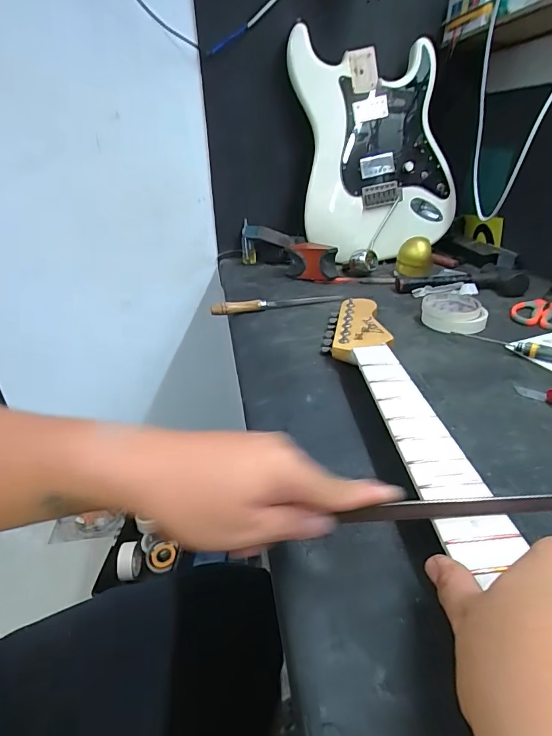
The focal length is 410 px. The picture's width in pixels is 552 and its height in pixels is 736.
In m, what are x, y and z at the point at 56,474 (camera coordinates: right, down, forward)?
(-0.133, 0.065, 0.249)

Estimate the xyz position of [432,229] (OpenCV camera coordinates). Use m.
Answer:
(0.336, -0.297, 0.881)

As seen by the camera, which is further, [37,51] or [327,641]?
[37,51]

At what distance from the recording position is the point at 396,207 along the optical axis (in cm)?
84.6

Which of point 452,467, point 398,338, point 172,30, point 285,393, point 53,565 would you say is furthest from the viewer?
point 53,565

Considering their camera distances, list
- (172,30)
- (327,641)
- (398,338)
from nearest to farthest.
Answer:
(327,641)
(398,338)
(172,30)

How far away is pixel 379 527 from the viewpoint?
31.3 centimetres

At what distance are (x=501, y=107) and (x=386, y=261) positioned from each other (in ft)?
1.21

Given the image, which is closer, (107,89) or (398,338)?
(398,338)

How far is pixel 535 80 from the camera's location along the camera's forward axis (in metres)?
0.79

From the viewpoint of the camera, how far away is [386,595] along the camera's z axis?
270 mm

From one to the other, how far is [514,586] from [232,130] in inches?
36.89

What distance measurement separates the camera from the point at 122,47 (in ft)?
2.44

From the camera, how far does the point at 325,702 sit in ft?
0.72

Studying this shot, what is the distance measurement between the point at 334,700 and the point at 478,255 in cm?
88.4

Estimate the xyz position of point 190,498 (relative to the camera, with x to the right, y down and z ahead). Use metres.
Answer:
(-0.049, 0.075, 0.235)

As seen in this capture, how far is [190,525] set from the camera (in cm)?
23.7

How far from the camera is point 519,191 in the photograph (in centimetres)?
106.8

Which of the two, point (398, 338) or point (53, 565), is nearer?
point (398, 338)

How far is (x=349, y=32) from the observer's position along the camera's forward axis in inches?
30.85

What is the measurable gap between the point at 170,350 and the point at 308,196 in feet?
1.97

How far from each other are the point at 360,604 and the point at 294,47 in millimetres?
908

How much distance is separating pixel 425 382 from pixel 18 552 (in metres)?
1.25
